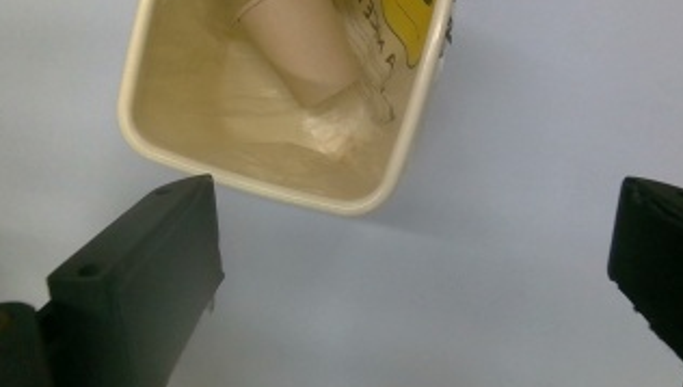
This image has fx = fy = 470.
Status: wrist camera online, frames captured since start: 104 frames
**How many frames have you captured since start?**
104 frames

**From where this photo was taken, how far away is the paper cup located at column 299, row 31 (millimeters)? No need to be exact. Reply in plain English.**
It's 318 millimeters away.

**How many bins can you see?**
Just one.

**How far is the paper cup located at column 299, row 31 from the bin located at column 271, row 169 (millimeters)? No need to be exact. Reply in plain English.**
The distance is about 103 millimeters.

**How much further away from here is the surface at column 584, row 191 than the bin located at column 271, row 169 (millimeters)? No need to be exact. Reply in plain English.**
Just about 103 millimeters.

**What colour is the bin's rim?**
The bin's rim is cream.

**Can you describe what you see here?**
A cream bin with a pale cylindrical object and some crinkled clear material inside sits on a light grey-blue surface, with my dark gripper fingers at the sides.

